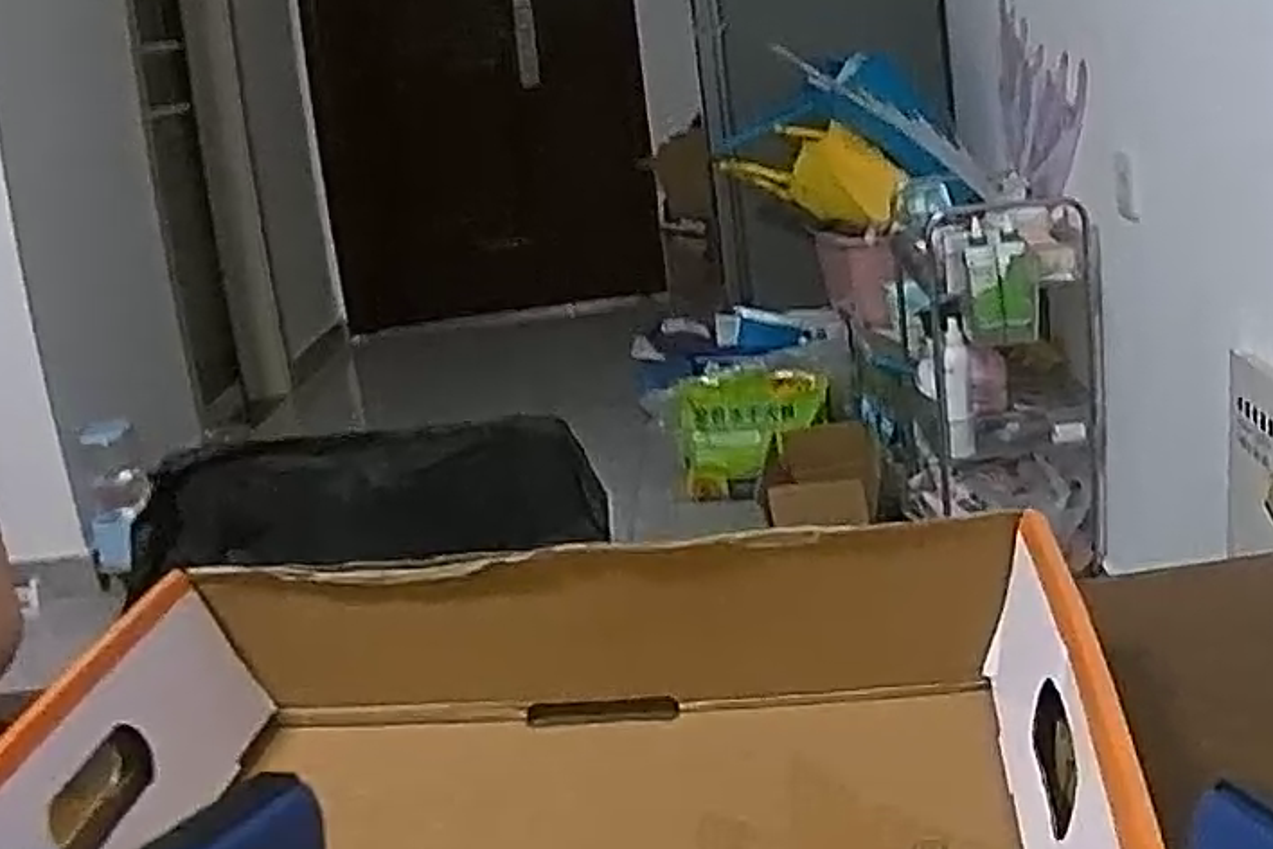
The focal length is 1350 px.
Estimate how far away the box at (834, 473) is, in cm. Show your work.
True size ≈ 20.0 cm
Edge pixels: (762, 475), (879, 472)
Size in the image = √((879 − 762)² + (475 − 472)²) = 117 px
Distance = focal length × true size ÷ size in the image = 1350 × 20.0 ÷ 117 = 230.8 cm
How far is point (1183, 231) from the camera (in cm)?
158.2
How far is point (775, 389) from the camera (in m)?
2.69
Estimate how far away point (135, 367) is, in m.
3.04
